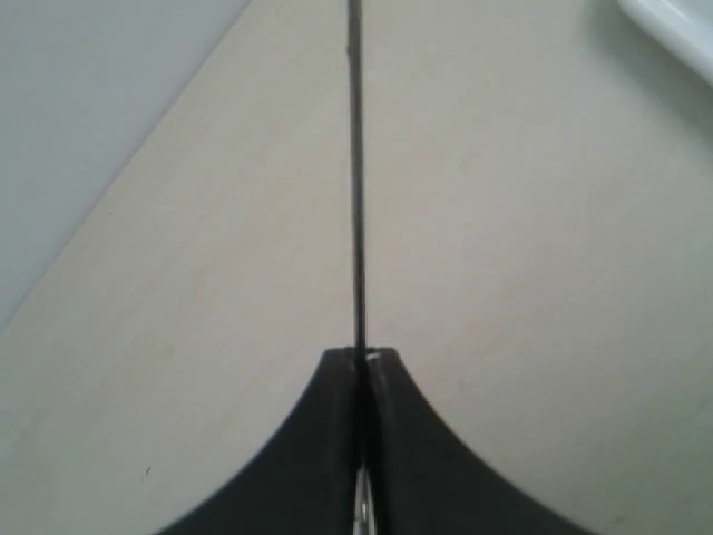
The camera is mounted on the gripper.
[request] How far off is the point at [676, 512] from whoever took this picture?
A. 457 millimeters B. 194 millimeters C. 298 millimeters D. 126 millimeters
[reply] B.
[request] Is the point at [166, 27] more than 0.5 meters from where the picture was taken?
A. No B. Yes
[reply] A.
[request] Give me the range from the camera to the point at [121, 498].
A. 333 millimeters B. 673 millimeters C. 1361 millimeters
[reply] A.
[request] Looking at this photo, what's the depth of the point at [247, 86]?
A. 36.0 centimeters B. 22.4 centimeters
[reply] A.
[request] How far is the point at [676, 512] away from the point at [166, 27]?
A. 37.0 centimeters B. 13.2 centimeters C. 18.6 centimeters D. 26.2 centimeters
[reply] A.
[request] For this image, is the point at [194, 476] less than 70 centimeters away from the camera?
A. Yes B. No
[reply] A.
